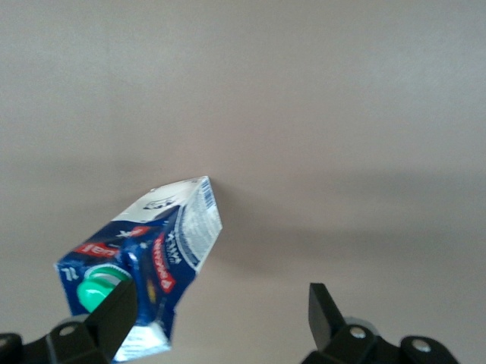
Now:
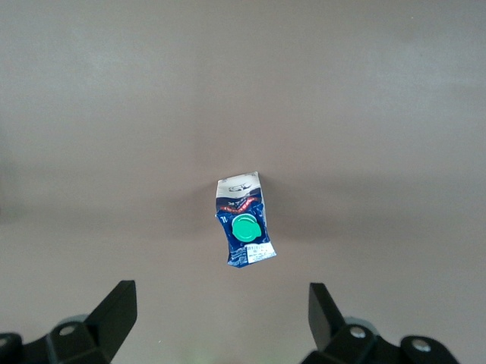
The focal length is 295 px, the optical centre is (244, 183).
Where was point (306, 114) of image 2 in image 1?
[278, 85]
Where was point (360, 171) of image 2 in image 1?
[370, 175]
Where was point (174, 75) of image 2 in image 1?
[73, 31]
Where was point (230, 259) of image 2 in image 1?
hidden
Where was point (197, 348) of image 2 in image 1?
out of view
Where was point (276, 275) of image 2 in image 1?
[245, 327]
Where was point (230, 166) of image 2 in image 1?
[167, 168]
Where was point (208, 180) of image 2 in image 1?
[136, 188]
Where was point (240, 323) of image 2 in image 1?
out of view
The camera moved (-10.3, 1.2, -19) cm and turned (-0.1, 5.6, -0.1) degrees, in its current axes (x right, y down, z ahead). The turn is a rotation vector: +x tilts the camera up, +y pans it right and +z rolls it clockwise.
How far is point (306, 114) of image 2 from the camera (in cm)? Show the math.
In image 1: (278, 85)
Lens distortion: small
With the camera's turn undone = (278, 85) rotated by (0.1, -5.6, 0.1) degrees = (249, 85)
Parallax in x = 249 - 306 = -57 px
Pixels from centre = 249 - 244 = 5 px
Depth = (focal length × move right - pixels from centre × move ahead) / parallax = (295 × (-10.3) - 5 × (-19)) / (-57) = (-3038.5 - (-95)) / (-57) = -2943.5 / (-57) = 51.6 cm
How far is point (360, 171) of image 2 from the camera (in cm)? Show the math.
In image 1: (370, 175)
Lens distortion: small
With the camera's turn undone = (370, 175) rotated by (0.1, -5.6, 0.1) degrees = (337, 175)
Parallax in x = 337 - 360 = -23 px
Pixels from centre = 337 - 244 = 93 px
Depth = (focal length × move right - pixels from centre × move ahead) / parallax = (295 × (-10.3) - 93 × (-19)) / (-23) = (-3038.5 - (-1767)) / (-23) = -1271.5 / (-23) = 55.3 cm
